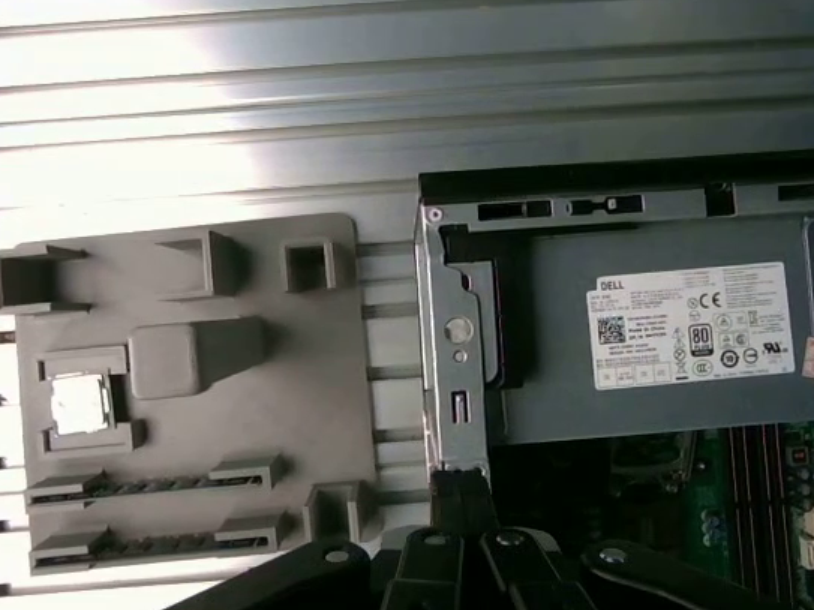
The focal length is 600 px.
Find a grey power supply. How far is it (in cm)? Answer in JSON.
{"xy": [658, 343], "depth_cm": 22.4}
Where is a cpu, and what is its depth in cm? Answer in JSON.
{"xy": [80, 405], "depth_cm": 35.9}
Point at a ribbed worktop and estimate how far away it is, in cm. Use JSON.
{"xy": [390, 59], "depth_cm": 38.8}
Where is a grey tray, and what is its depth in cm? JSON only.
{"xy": [315, 402], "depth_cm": 37.3}
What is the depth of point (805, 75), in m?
0.39
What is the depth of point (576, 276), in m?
0.22
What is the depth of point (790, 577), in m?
0.36
